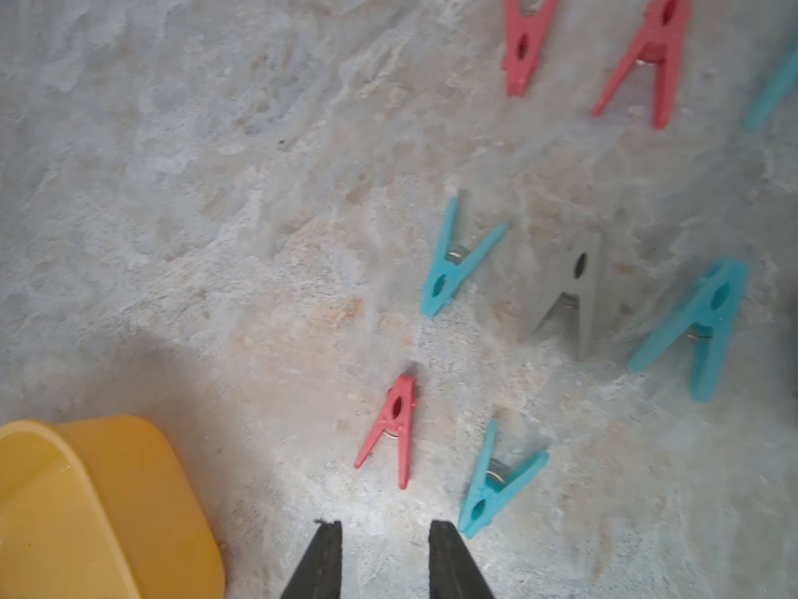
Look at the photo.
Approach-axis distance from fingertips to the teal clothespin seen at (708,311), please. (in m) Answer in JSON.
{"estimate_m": 0.076}
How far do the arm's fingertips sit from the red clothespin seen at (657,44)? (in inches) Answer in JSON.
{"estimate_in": 8.1}
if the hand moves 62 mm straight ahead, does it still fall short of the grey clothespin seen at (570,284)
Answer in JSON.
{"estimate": true}
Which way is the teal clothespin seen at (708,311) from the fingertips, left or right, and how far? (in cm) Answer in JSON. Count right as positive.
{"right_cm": 13.2}
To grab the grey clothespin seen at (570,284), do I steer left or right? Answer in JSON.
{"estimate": "right"}
